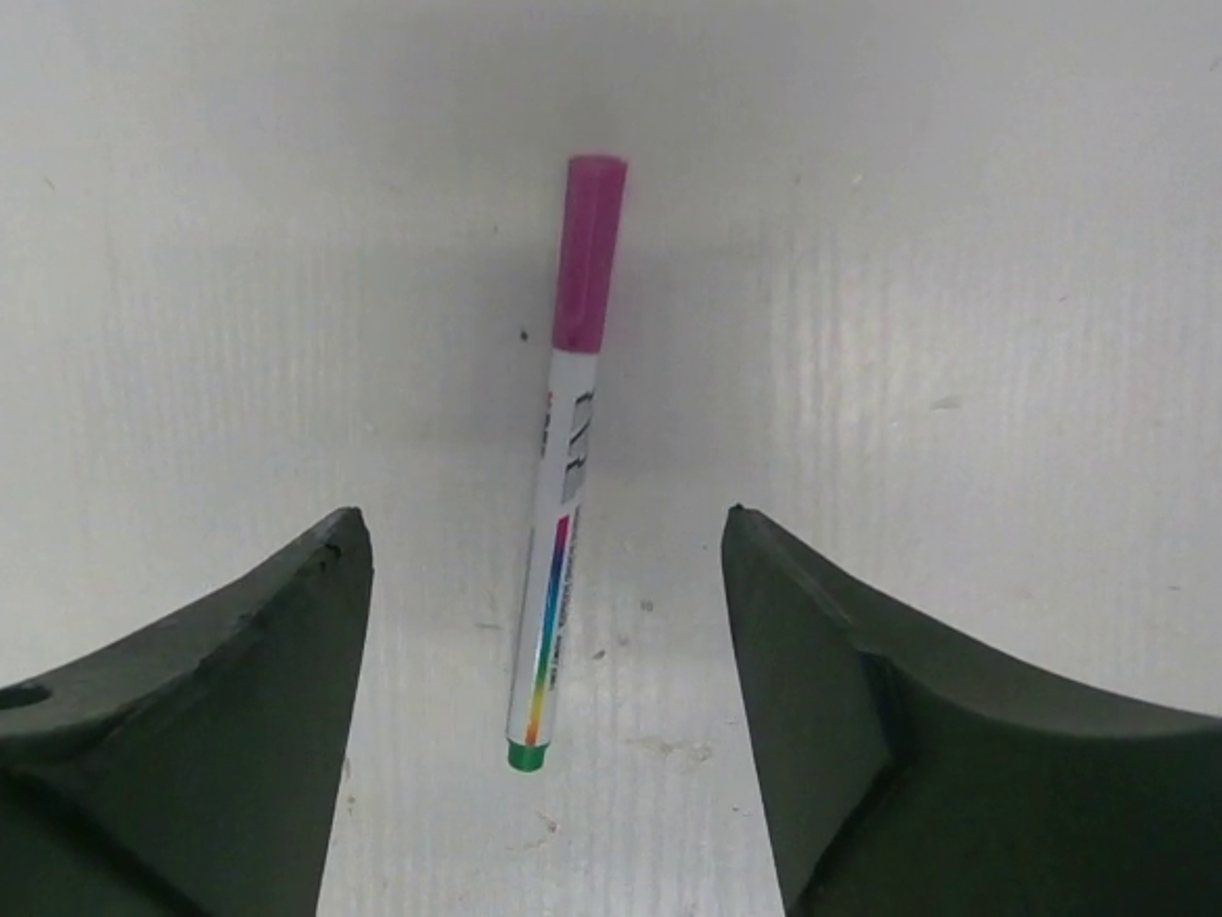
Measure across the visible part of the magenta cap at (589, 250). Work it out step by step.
True size: about 4.3 cm
Endpoints: (580, 350), (598, 156)
Apparent size = sqrt((598 - 580)^2 + (350 - 156)^2) = 195 px
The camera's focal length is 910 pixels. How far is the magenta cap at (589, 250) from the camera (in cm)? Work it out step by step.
Depth = focal length * true size / apparent size = 910 * 4.3 / 195 = 20.1 cm
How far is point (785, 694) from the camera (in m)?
0.111
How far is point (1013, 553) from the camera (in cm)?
20.9
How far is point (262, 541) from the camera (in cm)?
22.5
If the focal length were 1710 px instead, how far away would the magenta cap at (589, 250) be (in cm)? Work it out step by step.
Depth = focal length * true size / apparent size = 1710 * 4.3 / 195 = 37.7 cm
